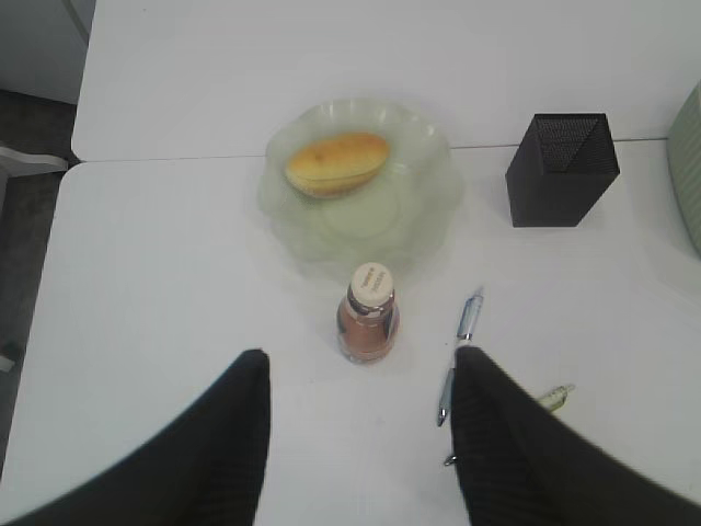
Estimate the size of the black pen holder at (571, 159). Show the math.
Real size ~ 12.3 cm
Opposite edges: (562, 114), (562, 226)
Apparent size = 226 - 114 = 112 px
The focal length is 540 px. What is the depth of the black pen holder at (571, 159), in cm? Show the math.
Distance from the camera = focal length * real size / apparent size = 540 * 12.3 / 112 = 59.3 cm
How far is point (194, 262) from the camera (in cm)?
58.7
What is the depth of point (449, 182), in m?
0.57
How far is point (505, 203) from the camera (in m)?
0.62
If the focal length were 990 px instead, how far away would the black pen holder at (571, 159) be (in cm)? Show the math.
Distance from the camera = focal length * real size / apparent size = 990 * 12.3 / 112 = 108.7 cm
